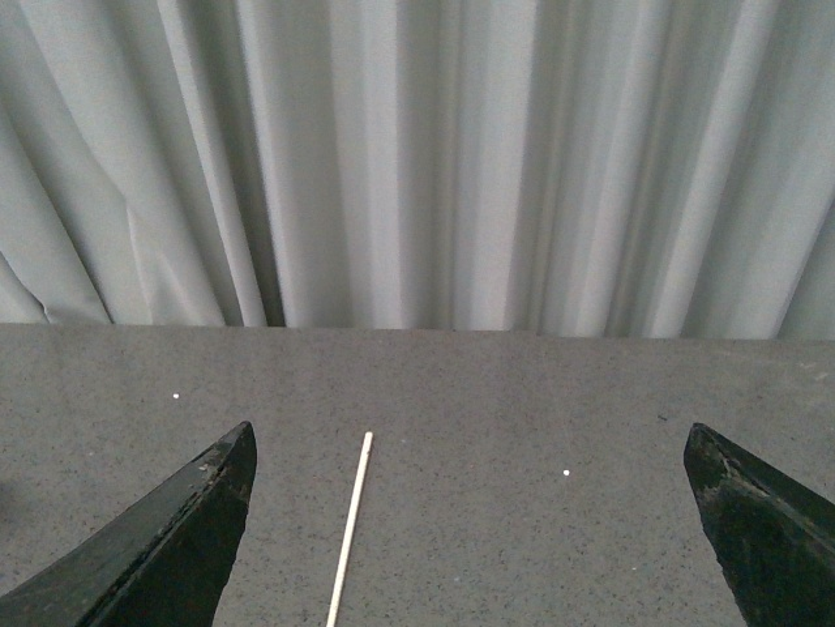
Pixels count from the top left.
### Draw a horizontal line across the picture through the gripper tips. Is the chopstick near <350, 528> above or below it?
Below

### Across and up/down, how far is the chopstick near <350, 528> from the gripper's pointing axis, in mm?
63 millimetres left; 281 millimetres down

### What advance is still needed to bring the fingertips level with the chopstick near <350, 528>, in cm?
Approximately 19.8 centimetres

